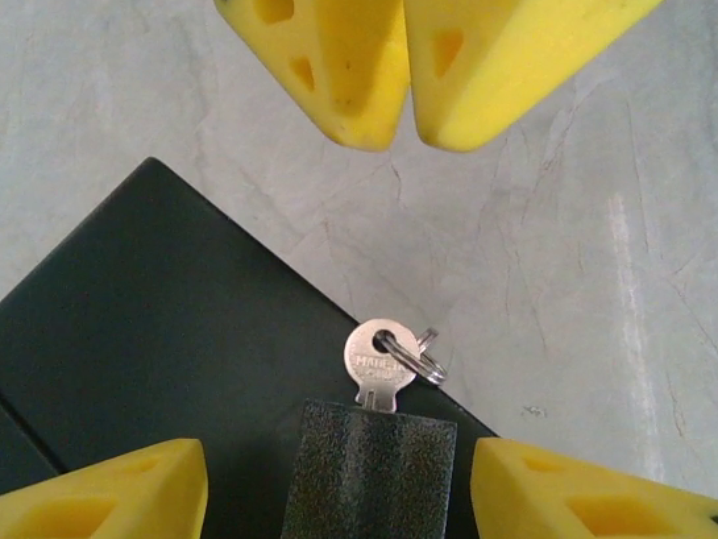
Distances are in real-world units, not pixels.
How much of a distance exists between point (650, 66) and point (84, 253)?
0.35 m

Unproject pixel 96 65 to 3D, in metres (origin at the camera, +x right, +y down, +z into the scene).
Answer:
(-0.191, -0.149, 0.366)

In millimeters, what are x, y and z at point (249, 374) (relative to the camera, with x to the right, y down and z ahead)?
(-26, 25, 120)

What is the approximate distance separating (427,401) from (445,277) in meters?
0.19

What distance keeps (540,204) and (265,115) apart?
0.18 m

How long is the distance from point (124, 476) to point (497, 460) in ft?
0.18

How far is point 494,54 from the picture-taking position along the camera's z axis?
0.07 meters

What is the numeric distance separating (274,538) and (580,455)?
21.5cm

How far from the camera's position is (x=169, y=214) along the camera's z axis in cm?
13.4

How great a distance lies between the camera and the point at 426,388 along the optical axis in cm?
11.5

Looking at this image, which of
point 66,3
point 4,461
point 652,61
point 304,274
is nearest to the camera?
point 4,461

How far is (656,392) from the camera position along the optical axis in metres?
0.28

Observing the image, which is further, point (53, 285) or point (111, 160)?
point (111, 160)

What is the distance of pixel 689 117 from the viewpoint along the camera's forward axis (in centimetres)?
32.4

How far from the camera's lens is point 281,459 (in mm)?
114

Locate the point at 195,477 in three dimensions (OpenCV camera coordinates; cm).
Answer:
(-2.8, 3.5, 8.6)

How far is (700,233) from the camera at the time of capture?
303 mm

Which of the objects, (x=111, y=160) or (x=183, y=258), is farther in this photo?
(x=111, y=160)

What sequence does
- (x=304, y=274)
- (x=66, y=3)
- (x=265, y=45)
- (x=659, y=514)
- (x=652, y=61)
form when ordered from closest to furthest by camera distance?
(x=659, y=514)
(x=265, y=45)
(x=304, y=274)
(x=652, y=61)
(x=66, y=3)

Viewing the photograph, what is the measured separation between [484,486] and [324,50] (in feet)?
0.25

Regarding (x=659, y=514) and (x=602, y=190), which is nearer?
(x=659, y=514)

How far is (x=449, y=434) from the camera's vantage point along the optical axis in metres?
0.10

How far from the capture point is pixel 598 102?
0.33 meters
